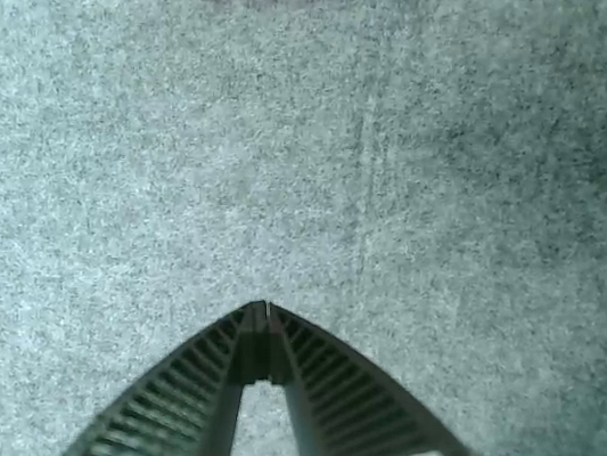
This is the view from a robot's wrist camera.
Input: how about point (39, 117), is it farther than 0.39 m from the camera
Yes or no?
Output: No.
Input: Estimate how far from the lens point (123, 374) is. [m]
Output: 0.272 m.
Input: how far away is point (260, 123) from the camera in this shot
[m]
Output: 0.247 m.
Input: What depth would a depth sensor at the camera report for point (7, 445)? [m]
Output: 0.290 m.
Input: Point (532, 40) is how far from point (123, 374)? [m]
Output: 0.253 m.
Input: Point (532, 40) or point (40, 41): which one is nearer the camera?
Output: Point (532, 40).
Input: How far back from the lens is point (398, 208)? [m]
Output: 0.236 m.
